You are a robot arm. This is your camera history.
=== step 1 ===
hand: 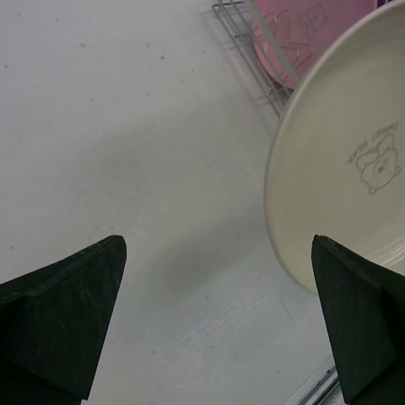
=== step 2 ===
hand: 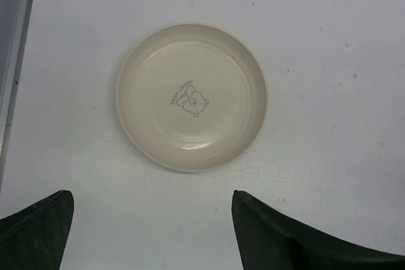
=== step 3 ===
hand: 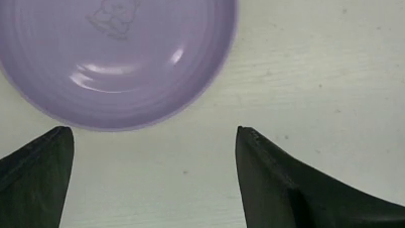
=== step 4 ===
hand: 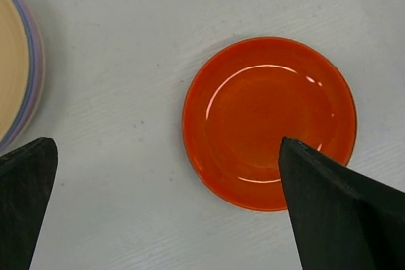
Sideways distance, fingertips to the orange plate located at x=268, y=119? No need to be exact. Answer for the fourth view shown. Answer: Taken left-right from the claw, the orange plate located at x=268, y=119 is located 0.08 meters right.
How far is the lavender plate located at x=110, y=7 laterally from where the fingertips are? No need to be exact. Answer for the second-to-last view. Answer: The lateral move that lines the hand up with the lavender plate located at x=110, y=7 is 0.04 meters left.
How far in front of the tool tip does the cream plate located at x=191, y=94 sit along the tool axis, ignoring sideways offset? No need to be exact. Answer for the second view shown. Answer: The gripper's remaining advance to be level with the cream plate located at x=191, y=94 is 0.25 meters.
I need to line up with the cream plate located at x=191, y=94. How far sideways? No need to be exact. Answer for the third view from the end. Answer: Seen from the wrist camera, the cream plate located at x=191, y=94 is offset from the fingertips by 0.04 meters right.
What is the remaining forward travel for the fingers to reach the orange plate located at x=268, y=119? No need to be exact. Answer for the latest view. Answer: Along where the gripper points, the separation between its tips and the orange plate located at x=268, y=119 is 0.13 meters.
